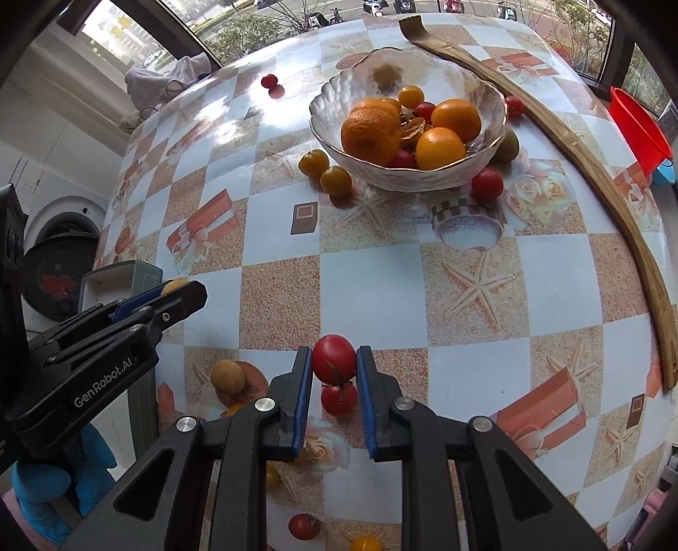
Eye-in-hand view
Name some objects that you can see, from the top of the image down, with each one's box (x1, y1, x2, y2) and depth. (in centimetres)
- glass bowl: [310, 47, 507, 192]; 15.2 cm
- orange fruit: [398, 85, 424, 110]; 15.4 cm
- orange fruit: [350, 98, 401, 123]; 14.6 cm
- orange fruit: [431, 99, 481, 143]; 12.6 cm
- orange fruit: [341, 109, 400, 166]; 12.0 cm
- green fruit: [491, 127, 520, 163]; 13.0 cm
- orange fruit: [415, 128, 466, 170]; 12.8 cm
- orange fruit: [298, 149, 329, 179]; 17.3 cm
- orange fruit: [320, 166, 352, 197]; 16.6 cm

